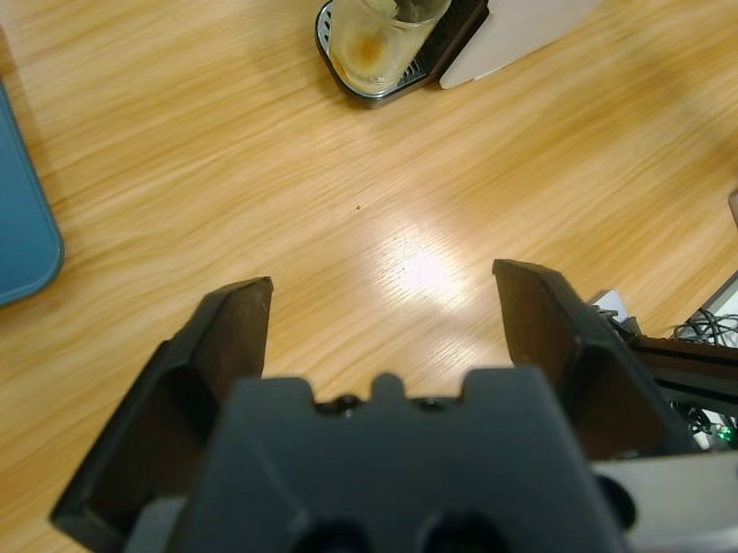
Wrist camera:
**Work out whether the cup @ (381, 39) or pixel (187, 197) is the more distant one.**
Pixel (187, 197)

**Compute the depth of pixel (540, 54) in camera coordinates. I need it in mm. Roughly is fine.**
359 mm

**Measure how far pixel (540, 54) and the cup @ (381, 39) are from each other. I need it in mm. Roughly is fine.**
237 mm

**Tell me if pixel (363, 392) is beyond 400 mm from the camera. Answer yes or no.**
No

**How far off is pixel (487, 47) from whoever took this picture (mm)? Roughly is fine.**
275 mm

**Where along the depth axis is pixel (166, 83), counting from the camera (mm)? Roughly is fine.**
262 mm

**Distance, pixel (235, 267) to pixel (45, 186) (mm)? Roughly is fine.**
141 mm

